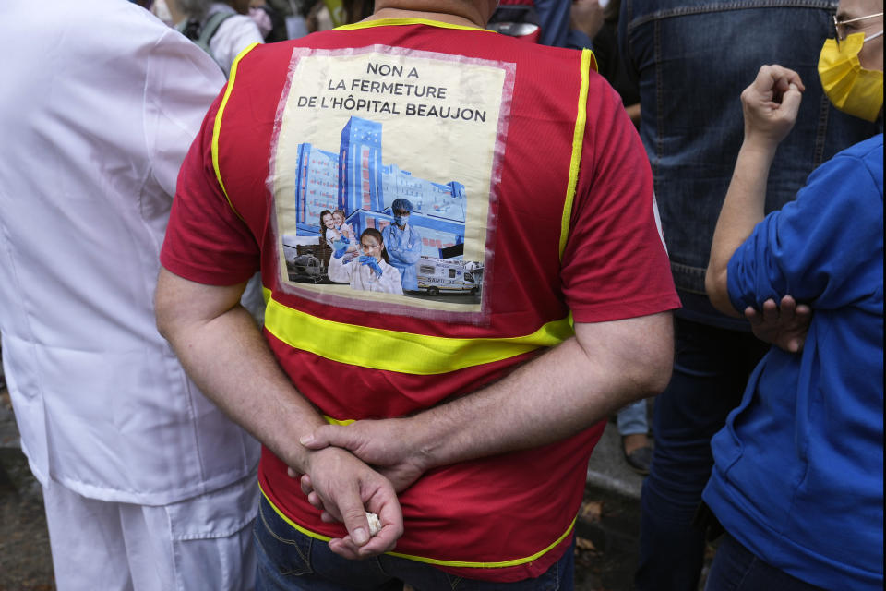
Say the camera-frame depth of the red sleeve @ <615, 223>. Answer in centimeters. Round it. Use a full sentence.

The camera is separated from the red sleeve @ <615, 223> by 121 centimeters.

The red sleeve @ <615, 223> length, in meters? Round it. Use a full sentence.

The longest side of the red sleeve @ <615, 223> is approximately 0.26 meters.

